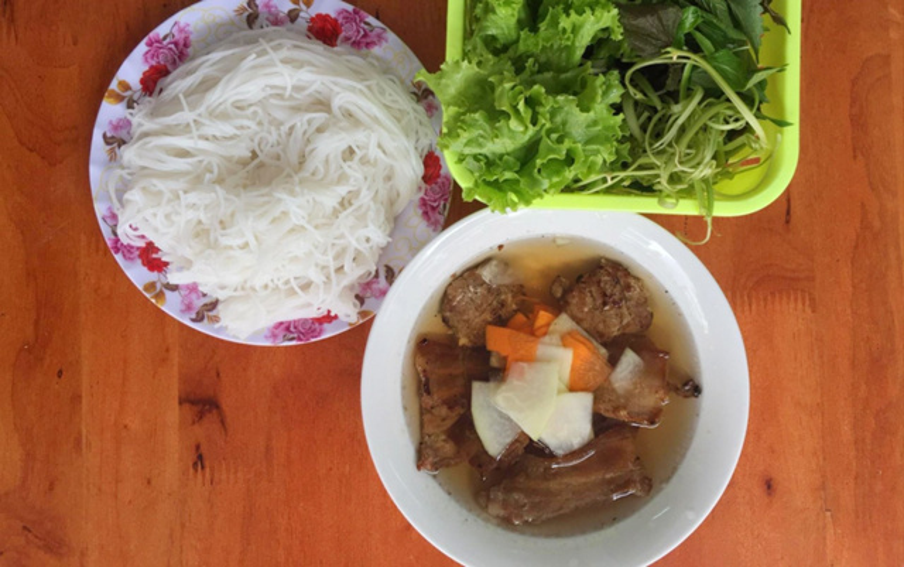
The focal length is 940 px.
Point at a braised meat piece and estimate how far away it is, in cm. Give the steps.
Location: (569, 480)
Endpoints: (482, 505), (639, 458)
Size in pixels = sqrt((639 - 482)**2 + (505 - 458)**2) = 164 px
Actual size ~ 7.8 cm
Distance from the camera = focal length * actual size / size in pixels = 940 * 7.8 / 164 = 44.7 cm
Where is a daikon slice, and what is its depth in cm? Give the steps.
Location: (528, 395)
Endpoints: (521, 429), (537, 362)
Size in pixels = sqrt((537 - 521)**2 + (429 - 362)**2) = 69 px
Actual size ~ 3.2 cm
Distance from the camera = focal length * actual size / size in pixels = 940 * 3.2 / 69 = 43.6 cm
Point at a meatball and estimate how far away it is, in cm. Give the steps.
Location: (605, 301)
Endpoints: (551, 287), (651, 313)
Size in pixels = sqrt((651 - 551)**2 + (313 - 287)**2) = 103 px
Actual size ~ 4.9 cm
Distance from the camera = focal length * actual size / size in pixels = 940 * 4.9 / 103 = 44.7 cm
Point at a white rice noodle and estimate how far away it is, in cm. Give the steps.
Location: (273, 176)
Endpoints: (134, 243), (414, 102)
Size in pixels = sqrt((414 - 134)**2 + (243 - 102)**2) = 313 px
Actual size ~ 14.8 cm
Distance from the camera = focal length * actual size / size in pixels = 940 * 14.8 / 313 = 44.4 cm
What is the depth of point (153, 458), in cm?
47.5
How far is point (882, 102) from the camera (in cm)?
46.4
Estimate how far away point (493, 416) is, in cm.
44.5
